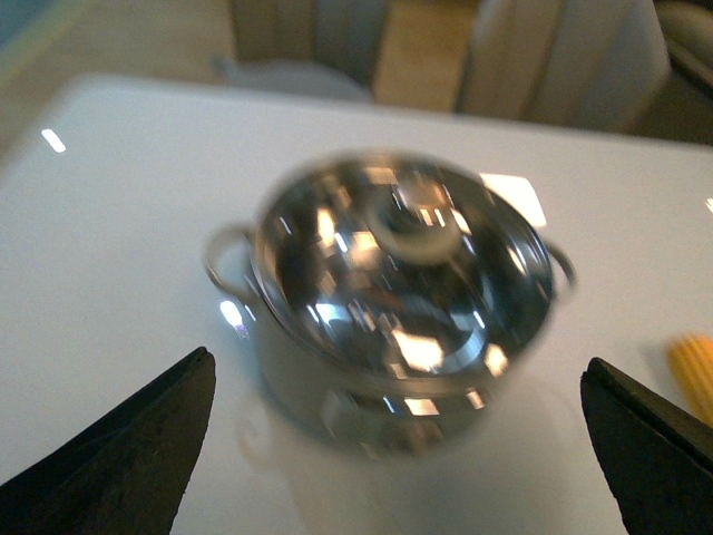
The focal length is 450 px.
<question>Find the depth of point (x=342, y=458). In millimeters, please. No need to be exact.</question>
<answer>375 millimeters.</answer>
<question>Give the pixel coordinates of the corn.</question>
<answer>(x=696, y=373)</answer>
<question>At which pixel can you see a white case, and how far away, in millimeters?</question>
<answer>I can't tell, because I don't see any white case.</answer>
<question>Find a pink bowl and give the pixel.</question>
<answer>I can't tell, because I don't see any pink bowl.</answer>
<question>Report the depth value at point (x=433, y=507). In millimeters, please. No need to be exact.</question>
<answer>Roughly 361 millimeters.</answer>
